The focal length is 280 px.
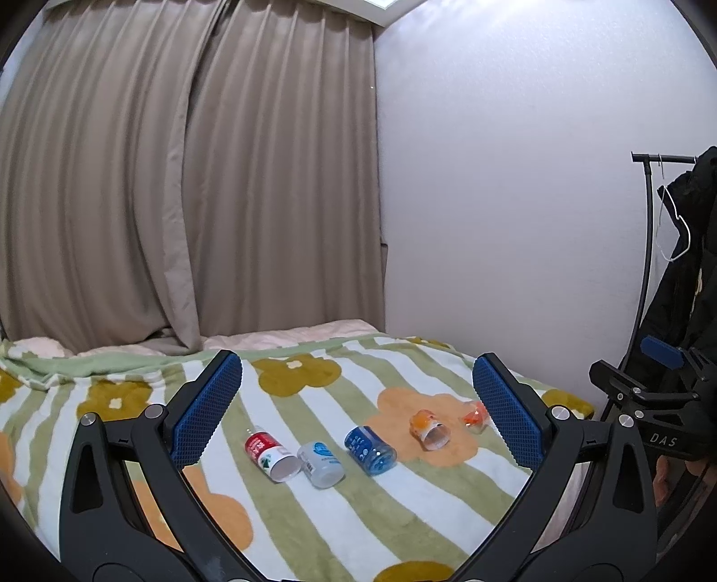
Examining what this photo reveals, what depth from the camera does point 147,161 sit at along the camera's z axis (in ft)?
2.398

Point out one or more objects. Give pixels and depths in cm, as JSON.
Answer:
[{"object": "white wall", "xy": [493, 202], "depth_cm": 88.3}]

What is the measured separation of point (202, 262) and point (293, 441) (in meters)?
0.827

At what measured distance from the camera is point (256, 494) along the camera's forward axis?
1.085 ft

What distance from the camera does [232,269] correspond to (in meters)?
1.081

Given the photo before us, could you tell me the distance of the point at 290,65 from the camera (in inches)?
41.79

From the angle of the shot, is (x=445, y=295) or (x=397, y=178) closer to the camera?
(x=445, y=295)

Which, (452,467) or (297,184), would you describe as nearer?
(452,467)

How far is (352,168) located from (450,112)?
0.562 m

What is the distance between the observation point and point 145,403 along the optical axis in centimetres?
50.8

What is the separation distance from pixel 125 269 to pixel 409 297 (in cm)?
121.1

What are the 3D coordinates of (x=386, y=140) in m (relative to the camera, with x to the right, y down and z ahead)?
(0.143, -0.711, 1.319)

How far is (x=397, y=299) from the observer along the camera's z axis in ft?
4.432

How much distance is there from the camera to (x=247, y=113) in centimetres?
99.9

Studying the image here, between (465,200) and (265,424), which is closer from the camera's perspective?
(265,424)

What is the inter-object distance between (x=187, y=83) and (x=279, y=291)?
1.023m

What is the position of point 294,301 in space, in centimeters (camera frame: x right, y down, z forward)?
(-29.7, 10.8, 125.3)

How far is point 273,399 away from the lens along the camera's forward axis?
2.029 feet
